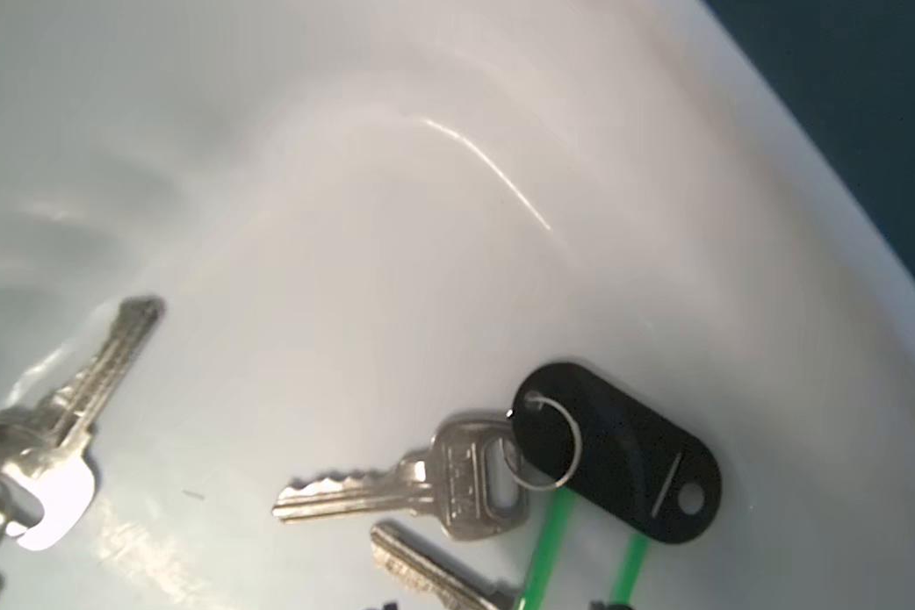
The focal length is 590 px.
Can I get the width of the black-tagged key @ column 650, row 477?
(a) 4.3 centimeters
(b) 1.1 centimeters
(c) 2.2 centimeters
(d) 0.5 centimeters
(c)
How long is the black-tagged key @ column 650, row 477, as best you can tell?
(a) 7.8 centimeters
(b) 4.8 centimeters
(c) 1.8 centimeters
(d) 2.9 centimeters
(b)
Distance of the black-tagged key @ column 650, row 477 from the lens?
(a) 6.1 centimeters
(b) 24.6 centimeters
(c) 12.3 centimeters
(c)
